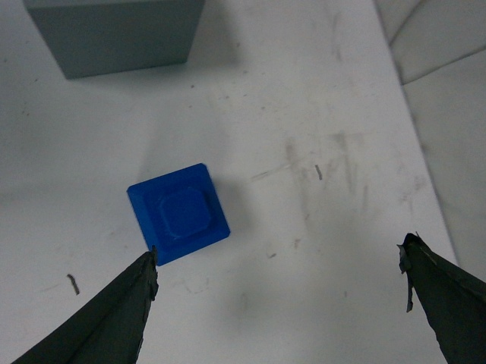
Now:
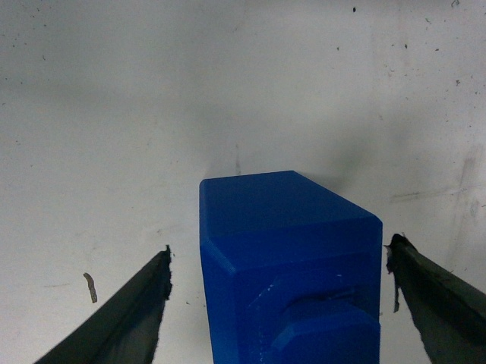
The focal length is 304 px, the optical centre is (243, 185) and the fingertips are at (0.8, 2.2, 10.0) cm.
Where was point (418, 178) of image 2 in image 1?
[262, 164]
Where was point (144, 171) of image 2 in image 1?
[95, 197]
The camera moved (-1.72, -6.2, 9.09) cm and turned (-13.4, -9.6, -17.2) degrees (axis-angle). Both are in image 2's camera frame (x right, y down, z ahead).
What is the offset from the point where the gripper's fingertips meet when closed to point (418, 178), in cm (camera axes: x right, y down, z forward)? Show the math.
Match in image 1: (262, 164)
Lens distortion: small
Corrected for the turn = (262, 164) rotated by (13.4, 9.6, 17.2) degrees = (333, 105)
Parallax in x = 333 − 418 = -85 px
Pixels from centre = 333 − 243 = 90 px
Depth = (focal length × move right − pixels from centre × move ahead) / parallax = (304 × (-1.72) − 90 × 9.09) / (-85) = (-522.88 − 818.1) / (-85) = -1340.98 / (-85) = 15.8 cm
Right of the camera = (x − centre x) × depth / focal length = (418 − 243) × 15.8 / 304 = 9.1 cm
Down from the camera = (y − centre y) × depth / focal length = (178 − 185) × 15.8 / 304 = -0.4 cm
From the fingertips = (right, down, depth) − fingertips = (9.1, -0.4, 15.8) − (0.8, 2.2, 10.0) = (8.3, -2.6, 5.8) cm
Is that point where the fingertips would close? no
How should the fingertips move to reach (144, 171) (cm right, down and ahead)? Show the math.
Match in image 1: (95, 197)
Lens distortion: small
Corrected for the turn = (95, 197) rotated by (13.4, 9.6, 17.2) degrees = (163, 92)
Parallax in y = 92 − 171 = -79 px
Pixels from centre = 92 − 185 = -93 px
Depth = (focal length × move down − pixels from centre × move ahead) / parallax = (304 × (-6.2) − (-93) × 9.09) / (-79) = (-1884.8 − (-845.37)) / (-79) = -1039.43 / (-79) = 13.2 cm
Right of the camera = (x − centre x) × depth / focal length = (144 − 243) × 13.2 / 304 = -4.3 cm
Down from the camera = (y − centre y) × depth / focal length = (171 − 185) × 13.2 / 304 = -0.6 cm
From the fingertips = (right, down, depth) − fingertips = (-4.3, -0.6, 13.2) − (0.8, 2.2, 10.0) = (-5.1, -2.8, 3.2) cm
Is that point where the fingertips would close? no
